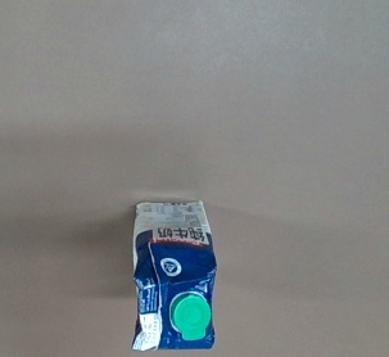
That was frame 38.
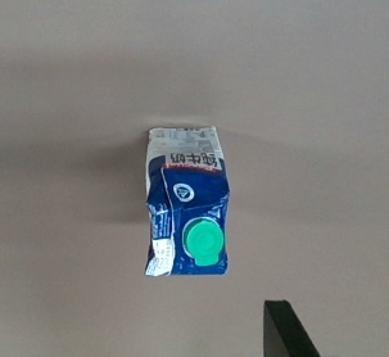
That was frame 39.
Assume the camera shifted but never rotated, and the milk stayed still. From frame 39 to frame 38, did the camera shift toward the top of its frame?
Yes.
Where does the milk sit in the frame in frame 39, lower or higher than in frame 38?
Higher.
